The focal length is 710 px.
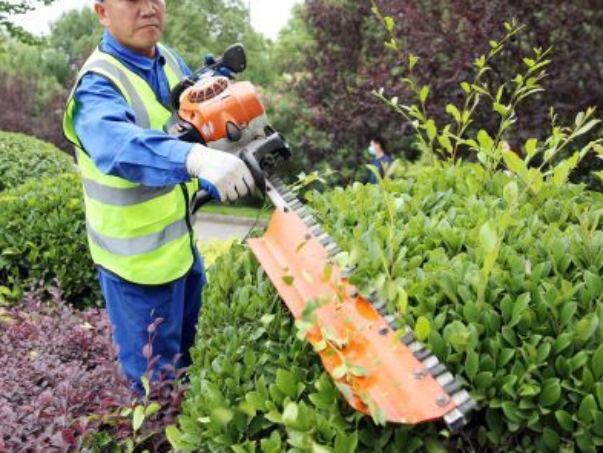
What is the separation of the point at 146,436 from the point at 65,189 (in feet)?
10.4

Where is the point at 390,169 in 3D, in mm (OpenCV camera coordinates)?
(219, -140, 1734)

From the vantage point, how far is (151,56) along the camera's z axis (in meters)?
2.78

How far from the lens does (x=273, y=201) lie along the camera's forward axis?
2.07 meters

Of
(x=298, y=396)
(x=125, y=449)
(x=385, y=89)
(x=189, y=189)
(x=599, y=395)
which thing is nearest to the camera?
(x=599, y=395)

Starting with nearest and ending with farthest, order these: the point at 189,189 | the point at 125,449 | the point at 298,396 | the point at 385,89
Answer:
the point at 298,396 < the point at 125,449 < the point at 189,189 < the point at 385,89

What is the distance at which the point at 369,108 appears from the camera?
10349mm

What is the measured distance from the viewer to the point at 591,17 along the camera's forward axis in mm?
7546

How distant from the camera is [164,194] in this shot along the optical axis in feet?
8.74

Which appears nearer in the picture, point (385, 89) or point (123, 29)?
point (123, 29)

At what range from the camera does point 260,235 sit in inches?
93.0

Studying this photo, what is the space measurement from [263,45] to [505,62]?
1147 inches

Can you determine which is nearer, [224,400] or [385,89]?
[224,400]

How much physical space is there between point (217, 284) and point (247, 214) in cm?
1546

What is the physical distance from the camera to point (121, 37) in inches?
104

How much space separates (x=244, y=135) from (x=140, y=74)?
70 cm

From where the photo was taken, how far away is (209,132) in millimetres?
2247

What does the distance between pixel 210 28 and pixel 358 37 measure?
20.1 metres

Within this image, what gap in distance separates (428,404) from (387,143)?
12388 mm

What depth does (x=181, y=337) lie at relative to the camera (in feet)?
9.50

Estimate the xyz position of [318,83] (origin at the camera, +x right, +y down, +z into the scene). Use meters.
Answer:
(0.31, -2.62, 12.90)

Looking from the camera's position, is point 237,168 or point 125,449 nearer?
point 237,168

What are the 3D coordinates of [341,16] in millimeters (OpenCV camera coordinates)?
(734, -3869, 12868)
